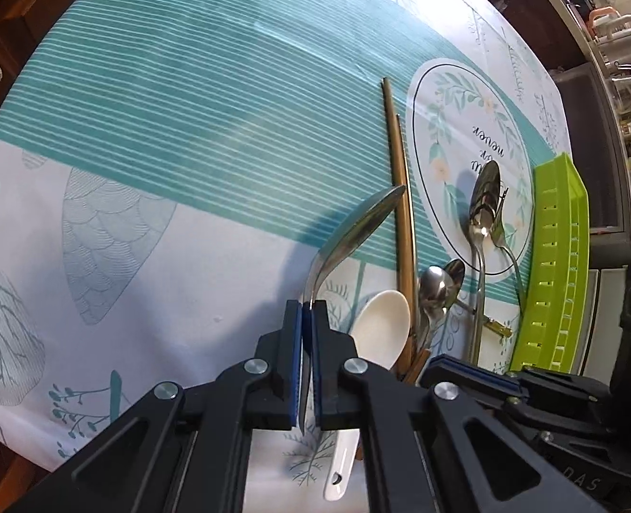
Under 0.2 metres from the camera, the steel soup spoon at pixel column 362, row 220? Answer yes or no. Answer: Yes
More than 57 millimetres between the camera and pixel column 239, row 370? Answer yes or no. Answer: Yes
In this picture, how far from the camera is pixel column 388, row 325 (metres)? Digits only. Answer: 0.16
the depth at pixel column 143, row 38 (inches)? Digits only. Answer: 4
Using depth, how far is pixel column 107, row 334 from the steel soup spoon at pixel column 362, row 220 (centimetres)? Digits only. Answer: 13
